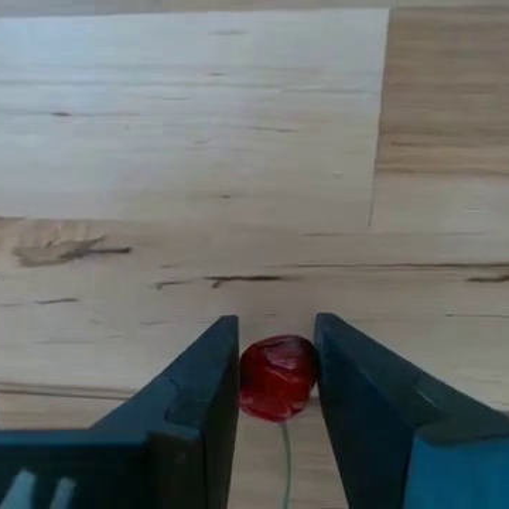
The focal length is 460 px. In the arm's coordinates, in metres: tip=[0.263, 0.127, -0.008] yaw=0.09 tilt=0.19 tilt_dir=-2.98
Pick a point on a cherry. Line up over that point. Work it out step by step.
Cherry: at (276, 375)
Where the gripper would land: (287, 335)
Offset right in the image ≈ -0.001 m
Offset up in the image ≈ -0.004 m
Image right, in the arm's axes = (cos(yaw), sin(yaw)) = (cos(0.09), sin(0.09)) = (0.996, 0.090)
Image up, in the arm's axes = (-sin(yaw), cos(yaw)) = (-0.090, 0.996)
Move = offset right · image right + offset up · image up = -0.001 · (0.996, 0.090) + (-0.004) · (-0.090, 0.996) = (-0.001, -0.004) m
New position = tip + move = (0.263, 0.127) + (-0.001, -0.004) = (0.262, 0.123) m
Length of the move = √((-0.001)² + (-0.004)²) = 0.004 m
Already lined up (within 0.02 m)? 0.004 < 0.02, so yes
